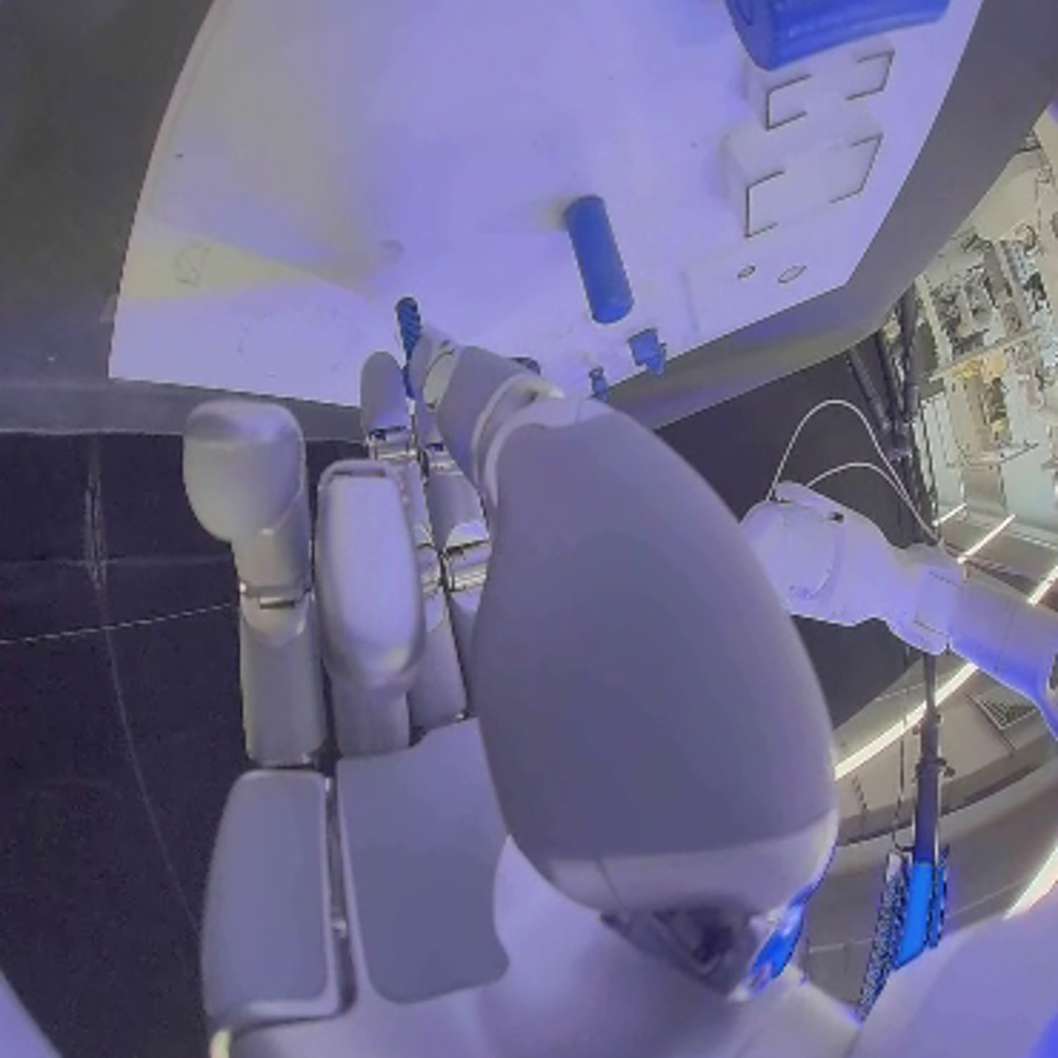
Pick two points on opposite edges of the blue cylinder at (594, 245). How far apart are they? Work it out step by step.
True size ≈ 4.4 cm
Edge pixels: (580, 197), (617, 321)
Size in the image = √((617 - 580)² + (321 - 197)²) = 129 px
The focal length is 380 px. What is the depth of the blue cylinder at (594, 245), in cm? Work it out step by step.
Depth = focal length × true size / size in the image = 380 × 4.4 / 129 = 13.0 cm
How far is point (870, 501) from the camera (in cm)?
62.2
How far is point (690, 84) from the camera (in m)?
0.100
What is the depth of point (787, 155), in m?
0.120
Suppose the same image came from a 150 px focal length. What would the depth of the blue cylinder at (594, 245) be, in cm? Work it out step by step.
Depth = focal length × true size / size in the image = 150 × 4.4 / 129 = 5.1 cm
